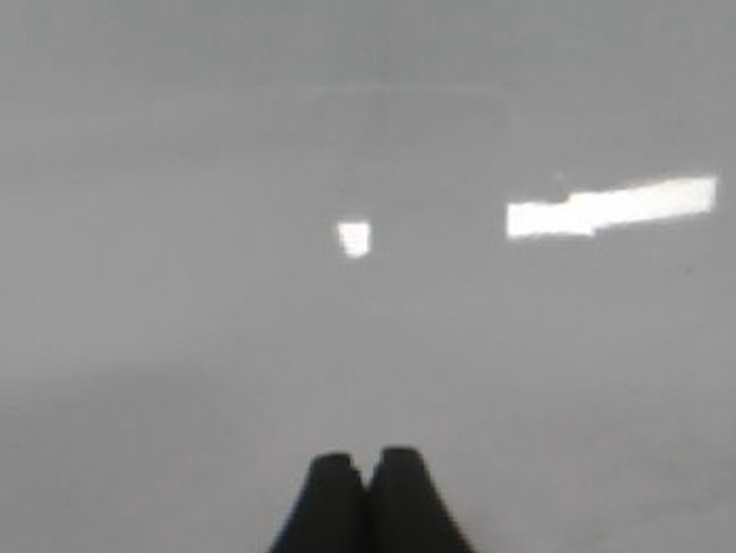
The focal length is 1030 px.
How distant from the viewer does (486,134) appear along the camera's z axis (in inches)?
7.28

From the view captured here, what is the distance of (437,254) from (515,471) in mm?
44

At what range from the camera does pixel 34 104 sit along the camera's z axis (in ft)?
0.625

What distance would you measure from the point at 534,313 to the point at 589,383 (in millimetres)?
16

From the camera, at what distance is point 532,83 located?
18.3 cm

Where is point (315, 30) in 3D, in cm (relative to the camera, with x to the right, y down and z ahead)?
(-0.9, -4.4, 18.4)

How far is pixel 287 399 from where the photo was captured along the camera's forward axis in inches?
7.73

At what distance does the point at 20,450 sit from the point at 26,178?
0.053m

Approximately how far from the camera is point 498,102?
184 millimetres

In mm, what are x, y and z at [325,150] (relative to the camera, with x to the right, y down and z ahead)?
(-8, -23, 188)

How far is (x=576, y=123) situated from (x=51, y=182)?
0.097 meters

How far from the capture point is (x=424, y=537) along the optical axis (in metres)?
0.092

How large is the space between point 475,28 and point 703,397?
0.079 meters

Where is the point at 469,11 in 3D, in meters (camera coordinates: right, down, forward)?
(0.018, -0.047, 0.182)

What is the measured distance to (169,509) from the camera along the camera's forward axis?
0.202 m

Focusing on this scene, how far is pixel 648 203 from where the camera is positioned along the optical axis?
0.185 metres

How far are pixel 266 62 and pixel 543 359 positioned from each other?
0.244 ft

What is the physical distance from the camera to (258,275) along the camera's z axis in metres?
0.193
